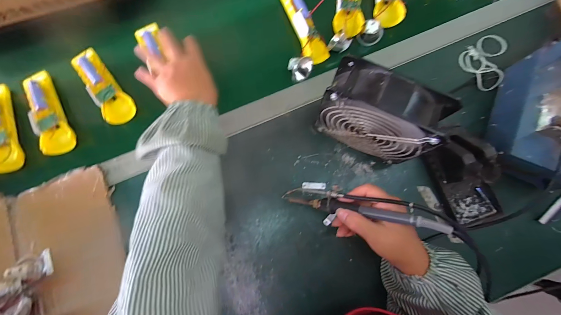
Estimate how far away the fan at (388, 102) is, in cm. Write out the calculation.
Opposite edges: (326, 88), (446, 142)
True size ~ 18.5 cm
Apparent size = sqrt((446 - 326)**2 + (142 - 88)**2) = 132 px
Focal length ~ 250 px
Depth = focal length * true size / apparent size = 250 * 18.5 / 132 = 35.0 cm
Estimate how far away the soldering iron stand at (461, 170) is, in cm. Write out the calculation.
Opposite edges: (461, 127), (461, 225)
True size ~ 14.6 cm
Apparent size = 225 - 127 = 98 px
Depth = focal length * true size / apparent size = 250 * 14.6 / 98 = 37.2 cm
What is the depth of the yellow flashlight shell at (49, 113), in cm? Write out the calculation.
Opposite edges: (30, 76), (64, 154)
True size ~ 14.9 cm
Apparent size = sqrt((64 - 30)**2 + (154 - 76)**2) = 85 px
Depth = focal length * true size / apparent size = 250 * 14.9 / 85 = 43.8 cm
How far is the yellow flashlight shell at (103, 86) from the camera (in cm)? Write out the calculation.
Opposite edges: (81, 52), (127, 122)
True size ~ 15.0 cm
Apparent size = sqrt((127 - 81)**2 + (122 - 52)**2) = 84 px
Depth = focal length * true size / apparent size = 250 * 15.0 / 84 = 44.6 cm
